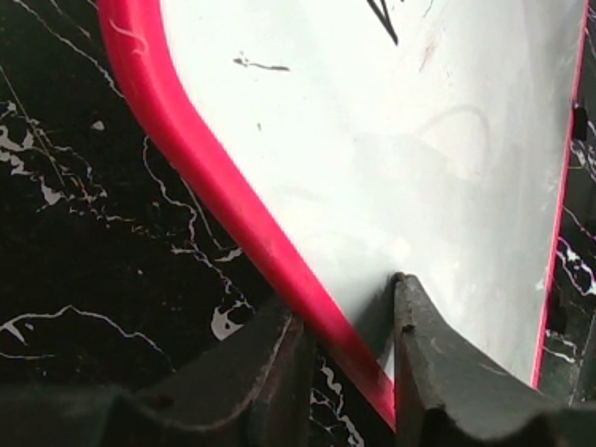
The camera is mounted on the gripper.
(1) Is point (131, 85) more in the foreground than point (56, 344)?
Solution: yep
(2) What's the distance between point (388, 390) and point (61, 315)?
Solution: 5.5 inches
(3) The whiteboard near (402, 62) and point (251, 29): which of them is farther from the lens?
Solution: the whiteboard near (402, 62)
(4) Can you tell me which is farther away, point (61, 315) or point (272, 256)?
Solution: point (61, 315)
(5) Estimate depth: point (388, 390).
Solution: 5.3 inches
(6) How far are point (272, 256) and the whiteboard near (402, 62) from each other?
Solution: 2.7 inches
(7) Straight-line distance, point (131, 85) to point (251, 29)?
Solution: 1.1 inches
(8) Give the depth of point (156, 352) relative to the camera.
Solution: 9.5 inches
